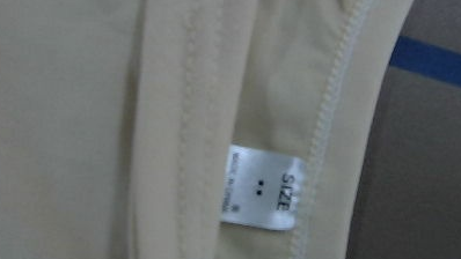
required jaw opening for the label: 0.8 in
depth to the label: 5.8 in
